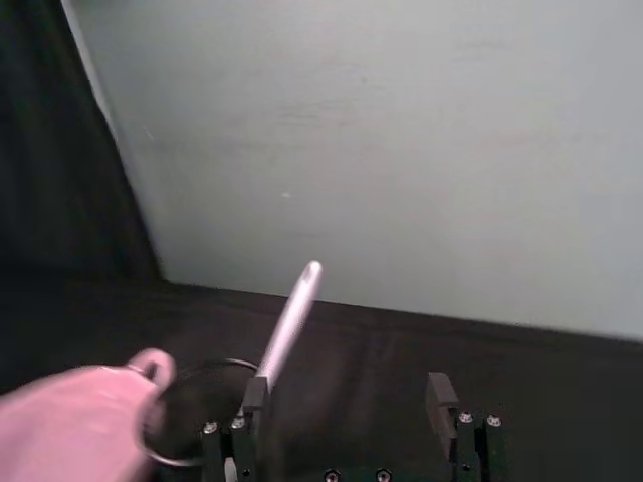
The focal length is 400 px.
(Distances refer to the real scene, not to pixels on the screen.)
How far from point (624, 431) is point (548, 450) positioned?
0.067m

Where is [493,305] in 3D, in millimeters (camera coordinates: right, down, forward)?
(350, 130, 799)

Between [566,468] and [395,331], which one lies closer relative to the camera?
[566,468]

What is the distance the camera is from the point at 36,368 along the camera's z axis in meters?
0.480

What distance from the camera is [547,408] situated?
347 millimetres

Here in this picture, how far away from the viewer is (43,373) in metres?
0.469

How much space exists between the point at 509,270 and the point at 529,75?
0.347 metres

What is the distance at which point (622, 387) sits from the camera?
35.4cm

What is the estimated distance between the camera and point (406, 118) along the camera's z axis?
689 mm

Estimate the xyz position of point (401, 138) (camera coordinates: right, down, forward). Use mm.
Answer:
(144, -185, 706)

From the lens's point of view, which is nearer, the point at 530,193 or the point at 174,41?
the point at 530,193

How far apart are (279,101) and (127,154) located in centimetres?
43.5

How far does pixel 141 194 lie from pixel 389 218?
623 mm

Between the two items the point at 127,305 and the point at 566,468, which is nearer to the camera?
the point at 566,468

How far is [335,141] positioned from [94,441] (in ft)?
1.951

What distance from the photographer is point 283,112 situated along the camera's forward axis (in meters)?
0.760

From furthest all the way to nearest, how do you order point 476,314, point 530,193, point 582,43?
point 476,314 > point 530,193 > point 582,43

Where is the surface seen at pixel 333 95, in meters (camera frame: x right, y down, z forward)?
(0.022, -0.264, 0.714)

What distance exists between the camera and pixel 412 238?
788mm

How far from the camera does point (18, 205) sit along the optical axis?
848 mm

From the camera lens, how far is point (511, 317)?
797 mm

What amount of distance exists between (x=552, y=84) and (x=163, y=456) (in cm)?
67.9

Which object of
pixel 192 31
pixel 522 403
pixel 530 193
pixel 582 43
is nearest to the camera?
pixel 522 403
